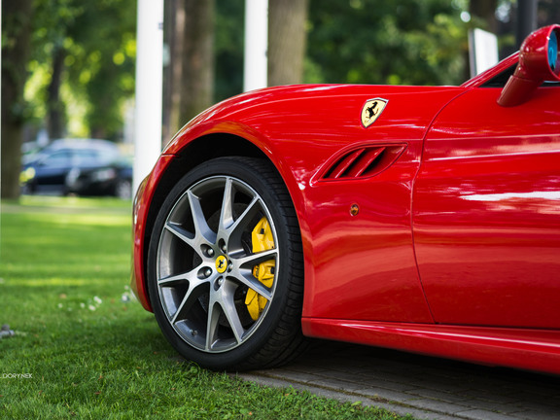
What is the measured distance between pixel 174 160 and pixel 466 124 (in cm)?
149

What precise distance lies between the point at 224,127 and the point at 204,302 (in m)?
0.76

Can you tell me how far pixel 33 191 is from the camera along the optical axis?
25.2 m

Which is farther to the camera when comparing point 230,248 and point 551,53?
point 230,248

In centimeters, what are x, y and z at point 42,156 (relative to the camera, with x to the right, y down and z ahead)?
(-735, -167, 2523)

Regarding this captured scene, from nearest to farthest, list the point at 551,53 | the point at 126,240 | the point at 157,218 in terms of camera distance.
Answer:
the point at 551,53
the point at 157,218
the point at 126,240

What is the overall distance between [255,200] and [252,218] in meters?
0.09

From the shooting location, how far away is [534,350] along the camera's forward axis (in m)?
2.49

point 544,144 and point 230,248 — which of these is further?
point 230,248

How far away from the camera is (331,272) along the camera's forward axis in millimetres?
2956

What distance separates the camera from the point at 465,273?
264 cm

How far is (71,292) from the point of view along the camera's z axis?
6.00m

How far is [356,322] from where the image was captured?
293 cm

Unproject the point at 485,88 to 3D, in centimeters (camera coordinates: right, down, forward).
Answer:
(71, -42, 280)

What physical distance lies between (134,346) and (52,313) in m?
1.36

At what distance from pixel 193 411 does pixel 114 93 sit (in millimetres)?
33189

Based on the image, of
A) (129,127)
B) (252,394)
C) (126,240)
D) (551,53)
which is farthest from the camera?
(129,127)

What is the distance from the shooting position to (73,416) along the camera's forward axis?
8.99 feet

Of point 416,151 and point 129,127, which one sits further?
point 129,127

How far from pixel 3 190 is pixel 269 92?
15432 millimetres

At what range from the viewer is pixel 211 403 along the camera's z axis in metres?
2.87

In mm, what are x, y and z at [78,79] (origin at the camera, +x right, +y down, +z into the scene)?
(-8760, -5678, 35417)

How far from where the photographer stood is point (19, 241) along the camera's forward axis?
10149 mm
